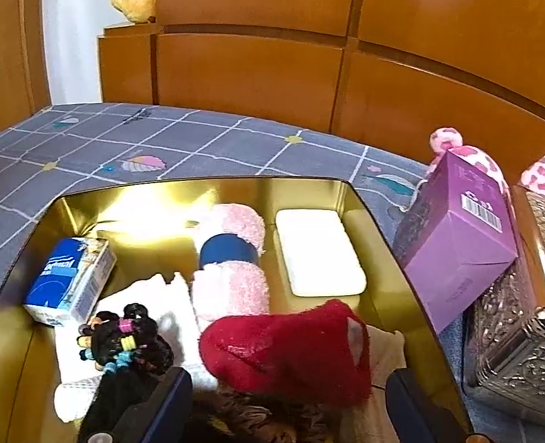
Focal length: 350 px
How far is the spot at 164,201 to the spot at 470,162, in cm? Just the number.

28.9

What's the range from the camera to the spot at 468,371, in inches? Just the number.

7.5

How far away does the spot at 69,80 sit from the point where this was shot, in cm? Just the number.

143.4

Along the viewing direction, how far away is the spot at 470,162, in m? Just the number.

0.290

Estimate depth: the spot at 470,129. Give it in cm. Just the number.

46.0

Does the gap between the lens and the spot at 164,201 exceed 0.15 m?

Yes.

